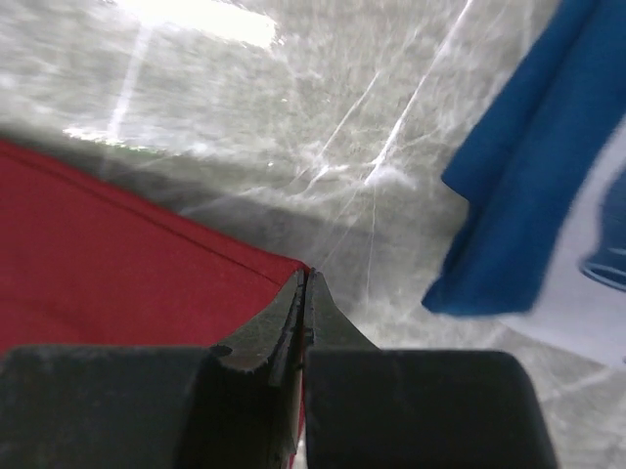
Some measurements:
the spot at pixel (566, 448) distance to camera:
23.8 cm
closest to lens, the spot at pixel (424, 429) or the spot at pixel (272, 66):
the spot at pixel (424, 429)
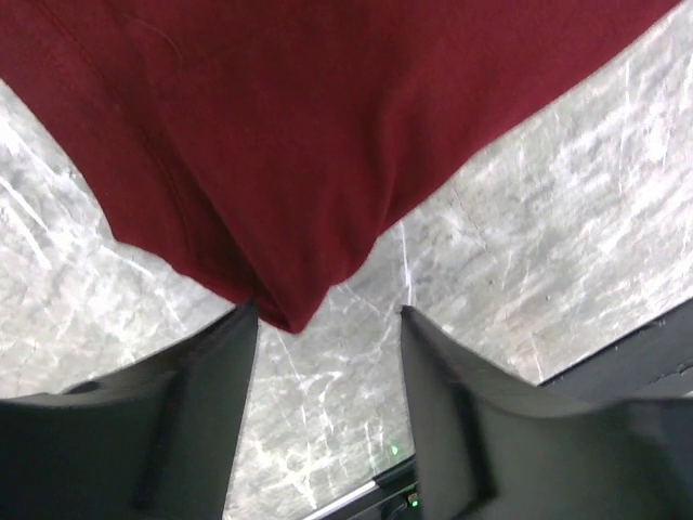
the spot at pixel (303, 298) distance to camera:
18.1 cm
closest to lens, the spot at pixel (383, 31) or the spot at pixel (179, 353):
the spot at pixel (179, 353)
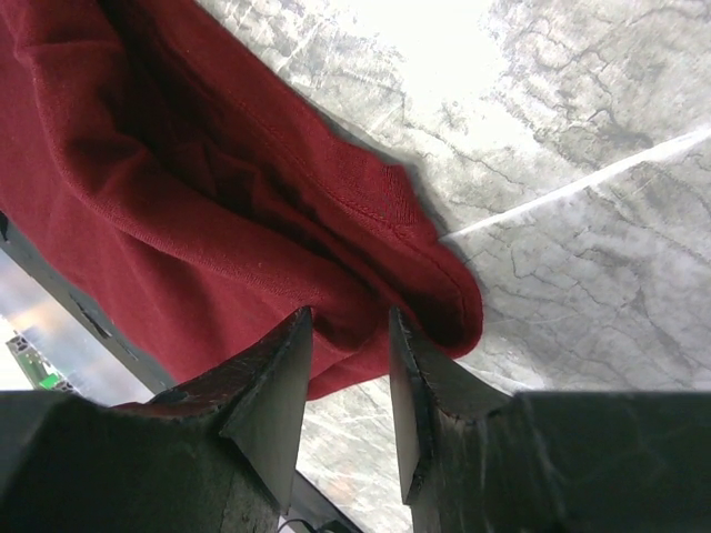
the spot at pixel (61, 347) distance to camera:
60.1 cm
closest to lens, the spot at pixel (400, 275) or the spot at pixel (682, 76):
the spot at pixel (682, 76)
